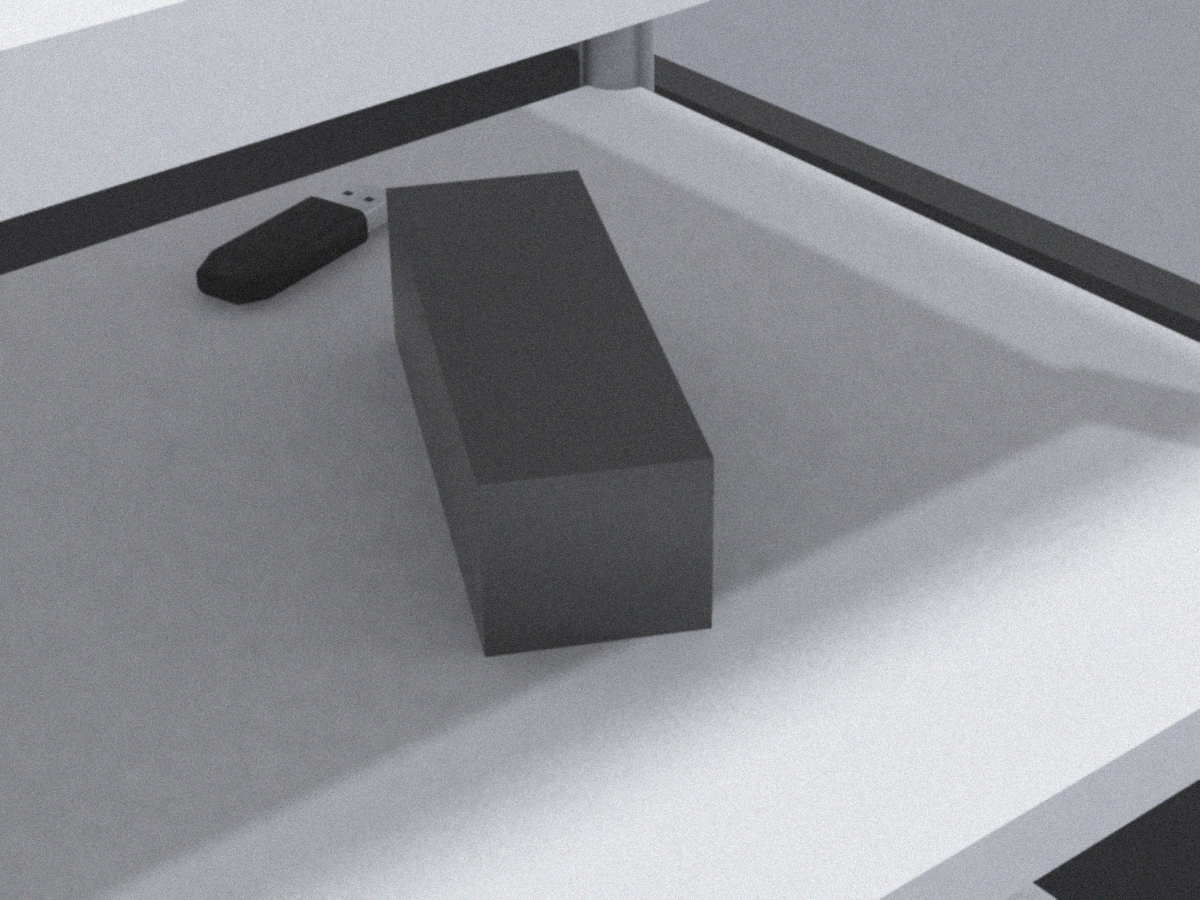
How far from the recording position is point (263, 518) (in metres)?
0.398

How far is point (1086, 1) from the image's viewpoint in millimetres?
2648

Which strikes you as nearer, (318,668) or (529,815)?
(529,815)

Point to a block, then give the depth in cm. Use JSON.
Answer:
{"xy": [549, 416], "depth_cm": 36.6}

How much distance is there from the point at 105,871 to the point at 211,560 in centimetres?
7.4

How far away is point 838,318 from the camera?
45.4cm

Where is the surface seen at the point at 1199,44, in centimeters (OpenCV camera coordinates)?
(62.9, -42.6, 261.6)

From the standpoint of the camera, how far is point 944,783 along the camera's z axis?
338 millimetres

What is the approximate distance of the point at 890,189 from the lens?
2.783 feet

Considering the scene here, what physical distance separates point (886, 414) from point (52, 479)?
14.0 cm

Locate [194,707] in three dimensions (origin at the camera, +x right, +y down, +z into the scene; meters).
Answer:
(-0.058, 0.037, 0.355)

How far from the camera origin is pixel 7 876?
32.4 centimetres

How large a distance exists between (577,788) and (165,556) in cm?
8.7

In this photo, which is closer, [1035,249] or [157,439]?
[157,439]

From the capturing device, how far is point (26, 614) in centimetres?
37.6

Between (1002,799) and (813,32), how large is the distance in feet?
8.299

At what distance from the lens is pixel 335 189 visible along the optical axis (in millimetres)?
505

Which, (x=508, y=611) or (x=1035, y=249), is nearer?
(x=508, y=611)
